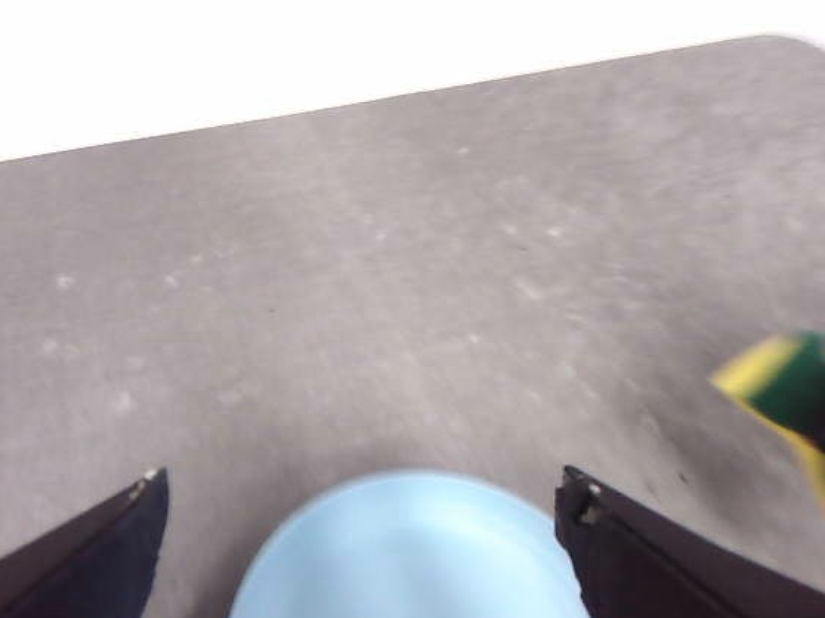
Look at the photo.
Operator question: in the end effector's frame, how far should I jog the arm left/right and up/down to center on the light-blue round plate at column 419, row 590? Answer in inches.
Shift 1.2 in to the right and 6.9 in down.
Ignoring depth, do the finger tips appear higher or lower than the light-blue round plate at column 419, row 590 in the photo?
In the photo, the finger tips appear higher than the light-blue round plate at column 419, row 590.
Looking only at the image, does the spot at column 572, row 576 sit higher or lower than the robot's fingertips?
The spot at column 572, row 576 is lower in the image.
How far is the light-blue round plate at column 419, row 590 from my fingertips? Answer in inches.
I estimate 10.0 in.
